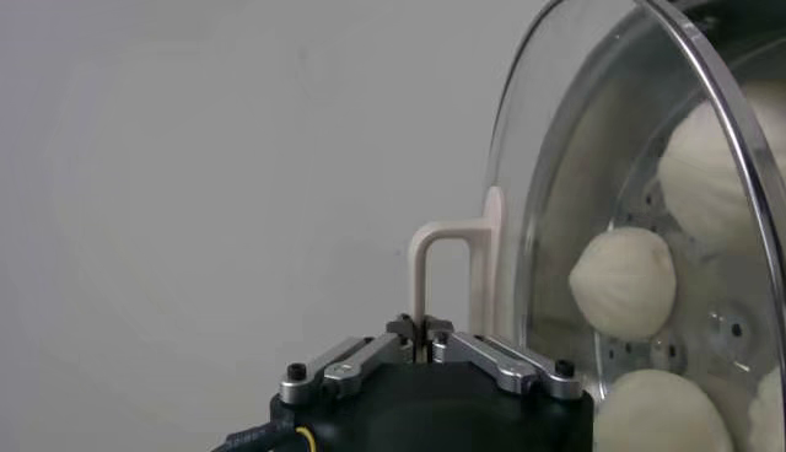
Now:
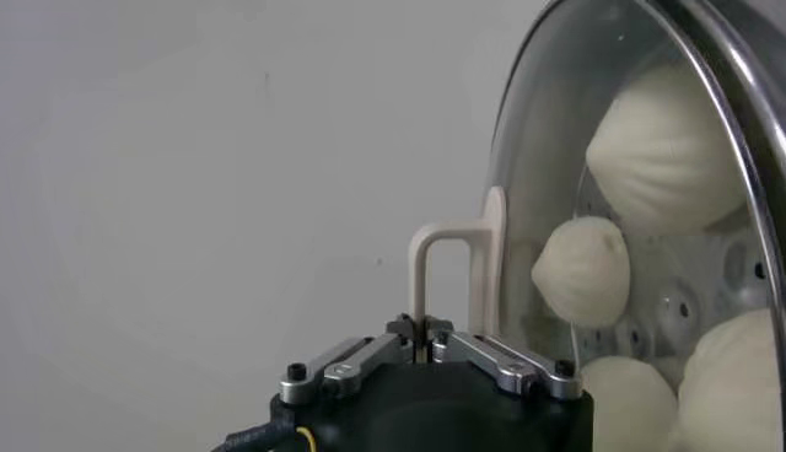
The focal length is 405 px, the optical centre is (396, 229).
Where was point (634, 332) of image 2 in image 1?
[671, 346]
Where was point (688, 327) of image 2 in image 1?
[741, 347]
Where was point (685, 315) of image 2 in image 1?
[738, 334]
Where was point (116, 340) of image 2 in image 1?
[120, 306]
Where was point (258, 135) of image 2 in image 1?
[288, 113]
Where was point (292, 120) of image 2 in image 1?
[325, 101]
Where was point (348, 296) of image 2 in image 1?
[361, 284]
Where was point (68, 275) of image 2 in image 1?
[78, 235]
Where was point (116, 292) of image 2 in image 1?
[125, 258]
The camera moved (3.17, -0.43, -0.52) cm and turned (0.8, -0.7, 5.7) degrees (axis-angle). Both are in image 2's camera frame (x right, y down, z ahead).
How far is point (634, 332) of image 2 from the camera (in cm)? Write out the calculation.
Match in image 1: (671, 346)
Lens distortion: small
Corrected for the turn = (671, 346) rotated by (-0.8, 0.7, -5.7) degrees = (690, 325)
Parallax in x = 690 - 634 = 56 px
Pixels from centre = 690 - 396 = 294 px
Depth = (focal length × move right - pixels from centre × move ahead) / parallax = (405 × 3.17 - 294 × (-0.52)) / 56 = (1283.85 - (-152.88)) / 56 = 1436.73 / 56 = 25.7 cm
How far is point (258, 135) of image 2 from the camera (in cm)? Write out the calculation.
Match in image 1: (288, 113)
Lens distortion: small
Corrected for the turn = (288, 113) rotated by (-0.8, 0.7, -5.7) degrees = (283, 130)
Parallax in x = 283 - 258 = 25 px
Pixels from centre = 283 - 396 = -113 px
Depth = (focal length × move right - pixels from centre × move ahead) / parallax = (405 × 3.17 - (-113) × (-0.52)) / 25 = (1283.85 - 58.76) / 25 = 1225.09 / 25 = 49.0 cm
